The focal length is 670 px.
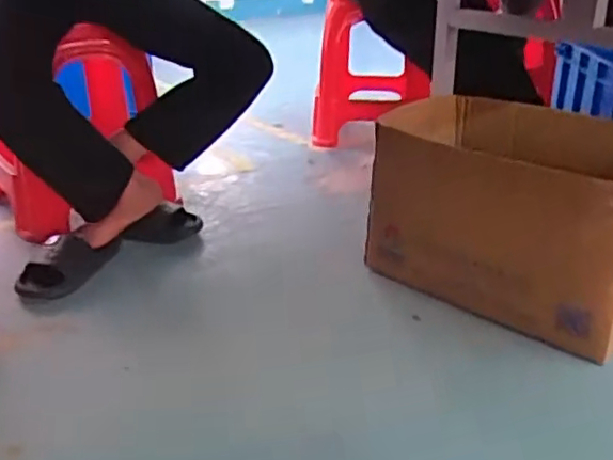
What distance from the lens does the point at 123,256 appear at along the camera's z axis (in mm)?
1324

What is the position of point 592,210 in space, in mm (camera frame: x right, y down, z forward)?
(423, -29, 986)

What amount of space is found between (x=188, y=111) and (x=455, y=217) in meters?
0.61

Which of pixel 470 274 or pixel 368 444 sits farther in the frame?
pixel 470 274

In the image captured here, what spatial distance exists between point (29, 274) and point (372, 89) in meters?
1.27

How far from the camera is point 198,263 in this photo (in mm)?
1390

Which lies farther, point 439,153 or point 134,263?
point 134,263

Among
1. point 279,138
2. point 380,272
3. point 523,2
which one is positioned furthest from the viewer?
point 279,138

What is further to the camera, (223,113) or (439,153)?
(223,113)

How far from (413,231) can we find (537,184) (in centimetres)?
23.3

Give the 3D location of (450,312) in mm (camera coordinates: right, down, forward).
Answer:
(252, 143, 1173)

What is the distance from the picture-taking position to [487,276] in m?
1.13

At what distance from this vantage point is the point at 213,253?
1420 mm

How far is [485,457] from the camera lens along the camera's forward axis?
2.812 feet

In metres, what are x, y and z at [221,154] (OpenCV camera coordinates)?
(-0.224, -0.201, 1.751)

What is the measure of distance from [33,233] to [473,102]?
0.98m

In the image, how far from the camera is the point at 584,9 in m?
1.25

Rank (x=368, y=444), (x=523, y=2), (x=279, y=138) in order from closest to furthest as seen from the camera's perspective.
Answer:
1. (x=368, y=444)
2. (x=523, y=2)
3. (x=279, y=138)

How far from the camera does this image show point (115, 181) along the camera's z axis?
4.301ft

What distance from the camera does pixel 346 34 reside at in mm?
1838

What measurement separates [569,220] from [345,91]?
1217 mm

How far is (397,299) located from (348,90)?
111.0 cm

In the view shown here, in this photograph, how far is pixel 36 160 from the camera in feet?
3.95
